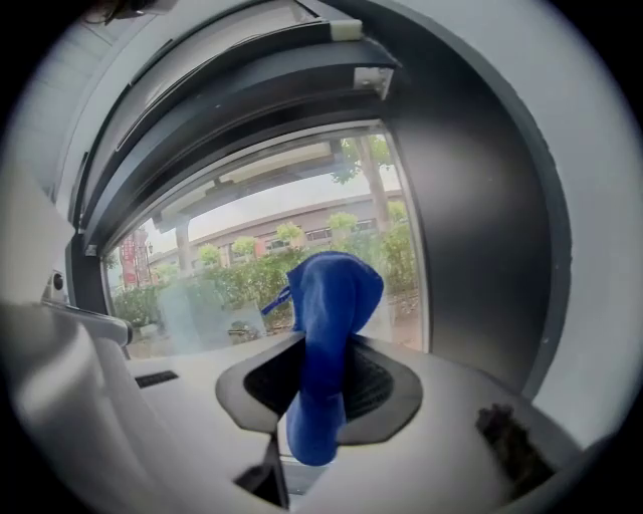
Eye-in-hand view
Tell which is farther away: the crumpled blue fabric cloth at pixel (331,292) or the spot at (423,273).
I think the spot at (423,273).
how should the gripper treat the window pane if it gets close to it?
touch lightly, don't knock it
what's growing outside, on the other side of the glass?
green bushes and trees
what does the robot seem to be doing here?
It seems to be holding a blue cloth in front of a window, maybe to wipe the glass.
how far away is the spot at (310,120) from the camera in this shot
About 13.2 cm.
